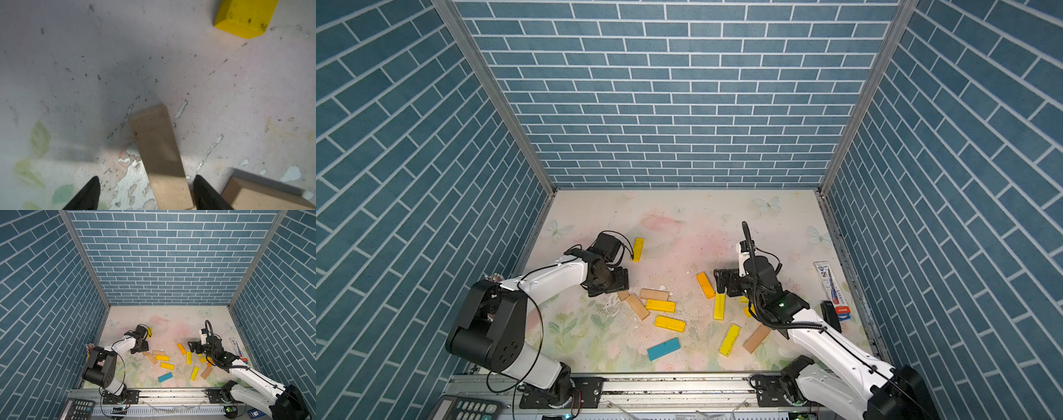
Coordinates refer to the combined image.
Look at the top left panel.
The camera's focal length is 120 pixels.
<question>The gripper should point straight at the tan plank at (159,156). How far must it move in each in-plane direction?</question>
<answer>right by 1.0 centimetres, up by 1.3 centimetres</answer>
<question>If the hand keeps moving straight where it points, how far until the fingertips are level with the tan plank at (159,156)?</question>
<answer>about 0.7 centimetres</answer>
